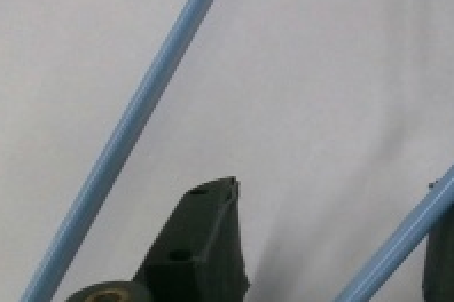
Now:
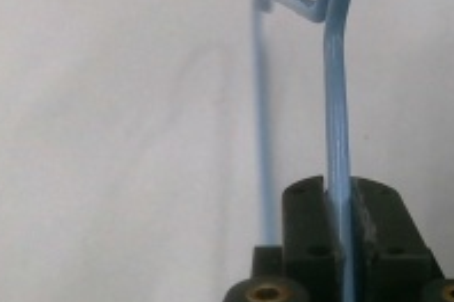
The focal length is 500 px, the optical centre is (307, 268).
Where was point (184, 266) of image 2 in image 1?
[414, 53]
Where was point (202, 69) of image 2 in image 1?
out of view
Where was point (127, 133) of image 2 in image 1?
out of view
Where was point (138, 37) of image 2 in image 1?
out of view
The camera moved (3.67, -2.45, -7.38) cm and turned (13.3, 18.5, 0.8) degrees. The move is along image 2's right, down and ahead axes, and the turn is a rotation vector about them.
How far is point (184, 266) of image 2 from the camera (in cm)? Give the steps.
In image 1: (414, 53)
Lens distortion: small
Without the rotation = (414, 53) rotated by (-13.3, -18.5, -0.8) degrees = (246, 183)
Disparity in y = 183 − 266 = -83 px
Pixels from centre = 183 − 268 = -85 px
Depth = (focal length × move down − pixels from centre × move ahead) ÷ disparity = (500 × (-2.45) − (-85) × (-7.38)) ÷ (-83) = (-1225 − 627.3) ÷ (-83) = -1852.3 ÷ (-83) = 22.3 cm
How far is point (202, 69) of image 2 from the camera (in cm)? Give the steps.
In image 1: out of view, so can't triangulate
Estimated depth ≈ 29.2 cm
